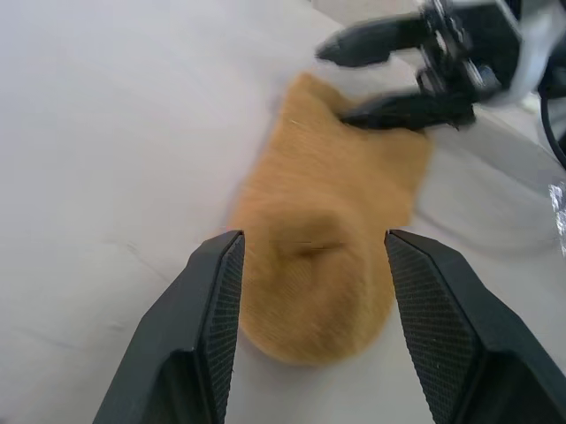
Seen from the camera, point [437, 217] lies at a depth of 19.8 centimetres.
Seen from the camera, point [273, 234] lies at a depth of 13.1 centimetres.
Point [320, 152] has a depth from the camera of 18.7 centimetres.
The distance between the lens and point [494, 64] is 20.2 centimetres.
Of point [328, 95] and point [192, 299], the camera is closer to point [192, 299].
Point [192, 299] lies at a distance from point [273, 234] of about 6.6 centimetres.
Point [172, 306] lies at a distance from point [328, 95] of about 19.2 centimetres.
